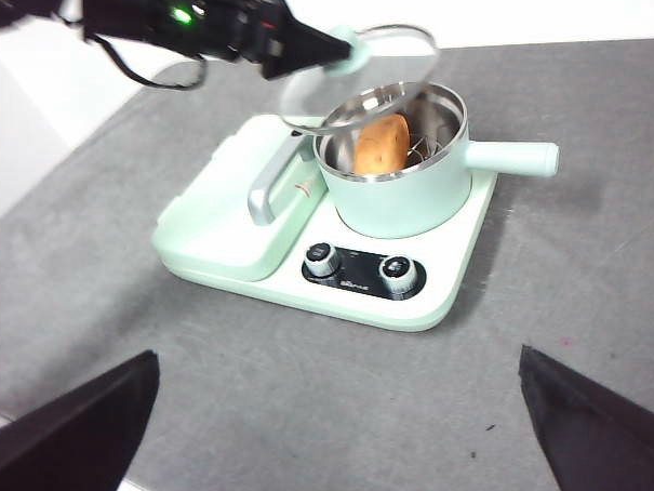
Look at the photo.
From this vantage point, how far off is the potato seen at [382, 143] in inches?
~19 inches

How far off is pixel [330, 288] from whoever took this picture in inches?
~19 inches

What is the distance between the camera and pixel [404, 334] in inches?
~19 inches

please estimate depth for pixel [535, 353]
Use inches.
~5 inches

